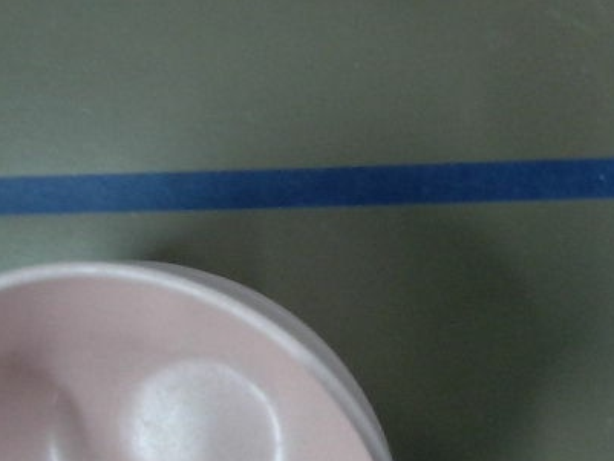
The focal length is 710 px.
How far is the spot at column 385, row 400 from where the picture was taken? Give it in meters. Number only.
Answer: 0.190
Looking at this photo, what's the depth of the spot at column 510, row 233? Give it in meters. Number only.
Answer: 0.180
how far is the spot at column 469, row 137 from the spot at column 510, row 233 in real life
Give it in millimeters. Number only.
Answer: 27
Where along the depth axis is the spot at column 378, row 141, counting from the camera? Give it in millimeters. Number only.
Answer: 181
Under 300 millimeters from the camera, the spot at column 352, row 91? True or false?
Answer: True.
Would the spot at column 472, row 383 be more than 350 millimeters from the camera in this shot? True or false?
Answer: False.
